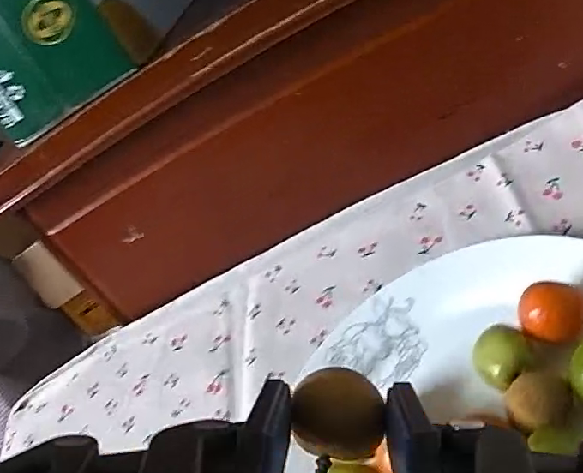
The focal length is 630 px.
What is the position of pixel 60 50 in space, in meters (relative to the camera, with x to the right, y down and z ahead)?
(-0.143, -0.114, 0.364)

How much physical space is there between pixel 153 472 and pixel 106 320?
0.631 meters

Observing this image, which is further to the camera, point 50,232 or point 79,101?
point 50,232

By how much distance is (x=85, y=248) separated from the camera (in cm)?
46.5

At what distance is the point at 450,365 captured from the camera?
0.304 metres

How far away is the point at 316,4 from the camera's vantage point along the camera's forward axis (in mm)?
346

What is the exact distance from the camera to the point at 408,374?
1.034 ft

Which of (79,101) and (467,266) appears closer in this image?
(467,266)

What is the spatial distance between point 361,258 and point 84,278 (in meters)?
0.223

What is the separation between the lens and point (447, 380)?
0.976 ft

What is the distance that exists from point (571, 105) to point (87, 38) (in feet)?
1.039

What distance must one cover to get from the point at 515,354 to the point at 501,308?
55mm

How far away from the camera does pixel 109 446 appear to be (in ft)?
1.363

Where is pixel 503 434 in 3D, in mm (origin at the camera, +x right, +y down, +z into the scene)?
(33, 31, 92)

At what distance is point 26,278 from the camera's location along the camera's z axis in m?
0.644

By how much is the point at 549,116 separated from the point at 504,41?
6.1 centimetres

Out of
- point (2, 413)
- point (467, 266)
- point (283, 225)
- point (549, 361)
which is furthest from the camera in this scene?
point (2, 413)

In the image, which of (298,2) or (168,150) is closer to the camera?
(298,2)

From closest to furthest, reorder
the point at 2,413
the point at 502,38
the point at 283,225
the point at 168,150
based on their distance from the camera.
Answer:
the point at 502,38 → the point at 168,150 → the point at 283,225 → the point at 2,413

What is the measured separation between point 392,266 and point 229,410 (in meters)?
0.133

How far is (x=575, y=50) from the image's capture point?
1.232ft

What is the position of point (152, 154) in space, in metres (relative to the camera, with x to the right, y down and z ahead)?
(-0.093, -0.055, 0.417)

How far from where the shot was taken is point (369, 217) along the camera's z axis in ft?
1.416
